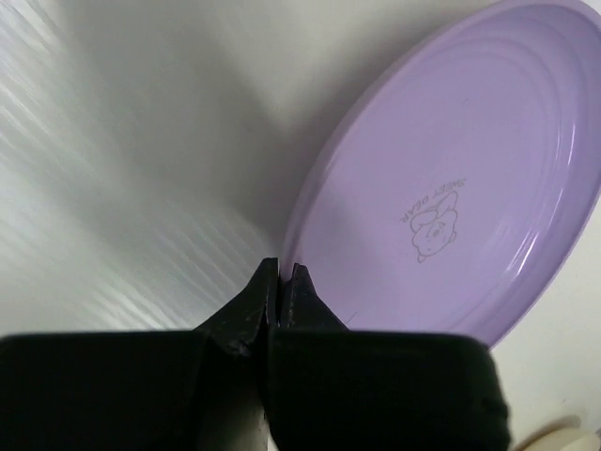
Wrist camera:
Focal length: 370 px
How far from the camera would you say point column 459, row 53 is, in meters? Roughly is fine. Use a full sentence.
The camera sees point column 459, row 53 at a depth of 0.14 meters.
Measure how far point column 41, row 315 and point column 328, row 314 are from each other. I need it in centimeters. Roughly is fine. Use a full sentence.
The actual distance between point column 41, row 315 and point column 328, row 314 is close to 11 centimeters.
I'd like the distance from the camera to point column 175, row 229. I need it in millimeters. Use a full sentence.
The distance from the camera to point column 175, row 229 is 143 millimeters.
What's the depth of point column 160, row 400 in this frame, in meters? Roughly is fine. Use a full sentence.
Point column 160, row 400 sits 0.03 meters from the camera.
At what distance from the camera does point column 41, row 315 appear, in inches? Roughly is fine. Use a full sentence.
The range from the camera to point column 41, row 315 is 5 inches.
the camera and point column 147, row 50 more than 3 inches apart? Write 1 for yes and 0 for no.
1
